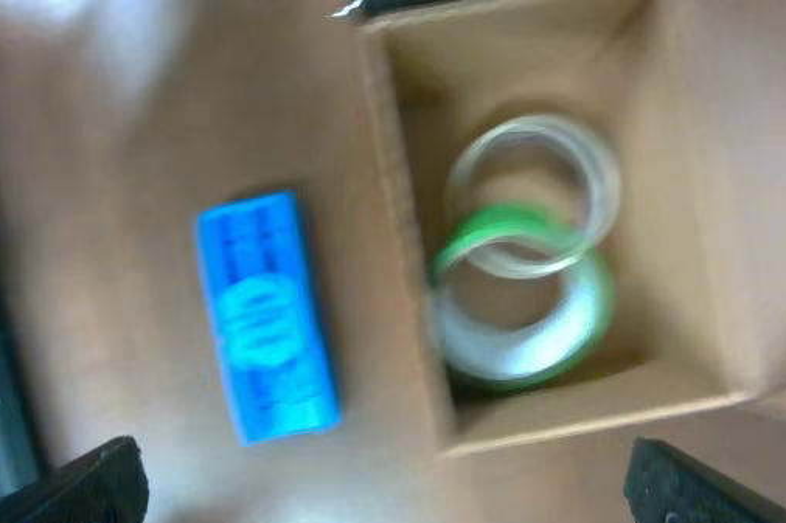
length of the blue block = 142 mm
width of the blue block = 62 mm
the blue block camera distance = 300 mm
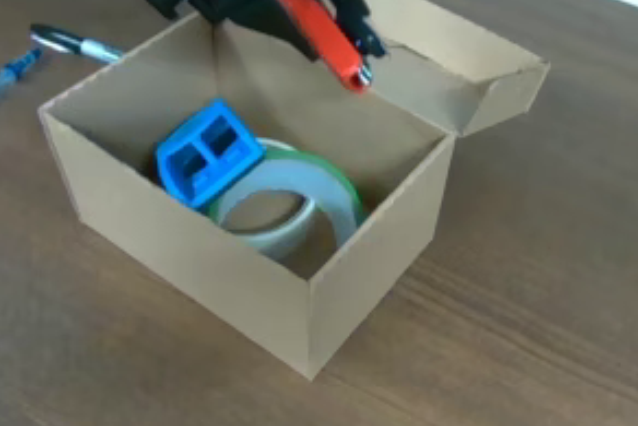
the white tape roll at (296, 173) camera distance = 422 mm
